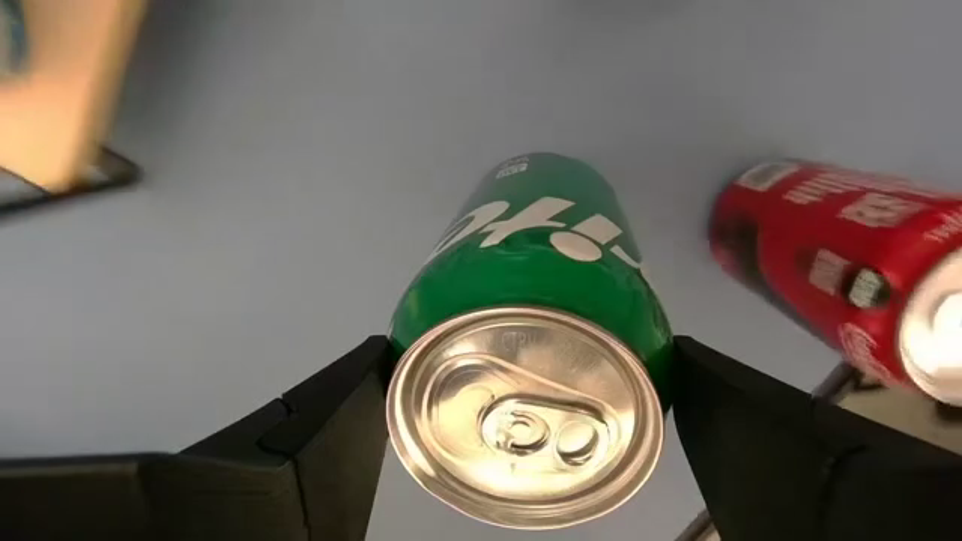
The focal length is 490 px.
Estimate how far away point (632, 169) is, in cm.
24.8
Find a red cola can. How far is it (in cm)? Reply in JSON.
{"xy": [836, 238], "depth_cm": 17.1}
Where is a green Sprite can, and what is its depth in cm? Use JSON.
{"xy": [532, 335], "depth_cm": 9.1}
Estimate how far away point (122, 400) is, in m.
0.28
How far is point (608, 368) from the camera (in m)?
0.09
